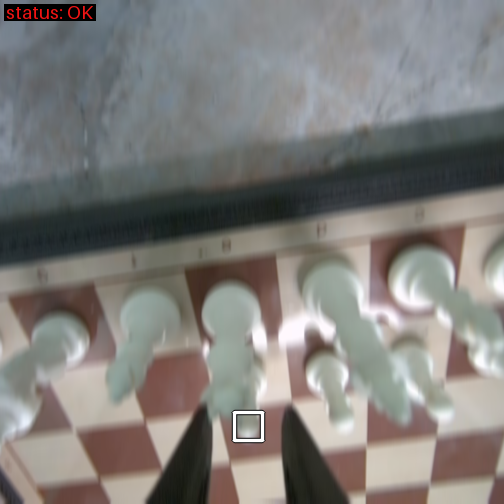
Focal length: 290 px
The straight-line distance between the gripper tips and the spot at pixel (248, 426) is 0.4 centimeters.
